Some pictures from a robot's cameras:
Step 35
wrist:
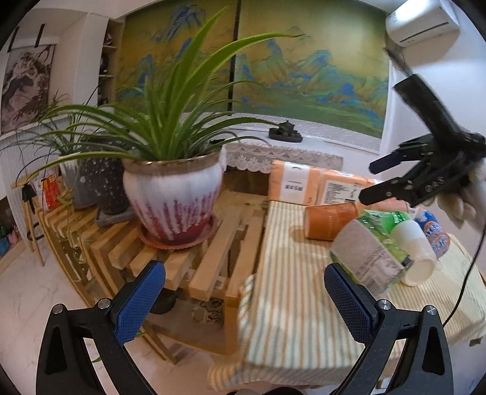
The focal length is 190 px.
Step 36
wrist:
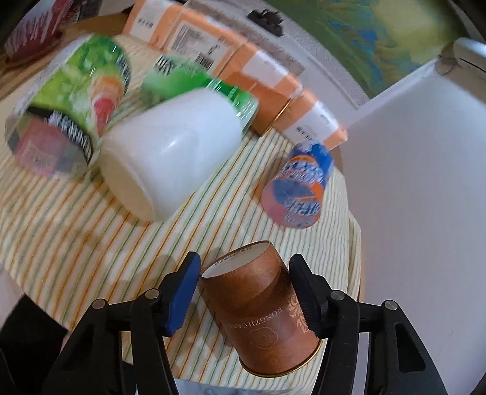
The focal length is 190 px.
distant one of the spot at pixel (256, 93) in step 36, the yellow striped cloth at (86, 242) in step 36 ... spot at pixel (256, 93) in step 36
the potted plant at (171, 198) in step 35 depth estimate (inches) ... 9.5
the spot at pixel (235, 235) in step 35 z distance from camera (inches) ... 14.3
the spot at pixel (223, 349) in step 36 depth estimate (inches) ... 5.1
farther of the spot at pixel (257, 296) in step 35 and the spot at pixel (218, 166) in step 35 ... spot at pixel (218, 166) in step 35
